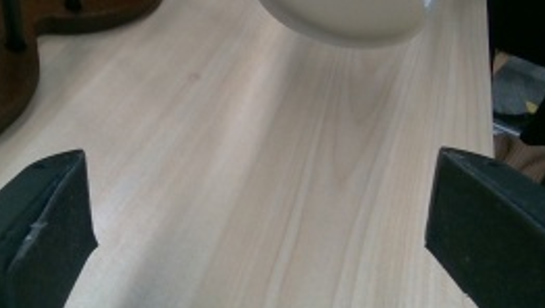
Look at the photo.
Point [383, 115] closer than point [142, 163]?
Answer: nope
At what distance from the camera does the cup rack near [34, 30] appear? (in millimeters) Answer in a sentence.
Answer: The picture puts the cup rack near [34, 30] at a depth of 190 mm.
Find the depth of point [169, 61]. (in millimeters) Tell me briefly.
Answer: Point [169, 61] is at a depth of 213 mm.
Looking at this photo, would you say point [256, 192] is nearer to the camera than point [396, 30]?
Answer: nope
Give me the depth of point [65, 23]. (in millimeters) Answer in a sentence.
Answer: From the look of it, point [65, 23] is 197 mm from the camera.
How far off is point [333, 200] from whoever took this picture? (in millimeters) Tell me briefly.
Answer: Point [333, 200] lies at roughly 191 mm from the camera.
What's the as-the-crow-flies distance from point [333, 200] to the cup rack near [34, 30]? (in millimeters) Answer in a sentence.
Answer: The distance separating point [333, 200] and the cup rack near [34, 30] is roughly 151 mm.
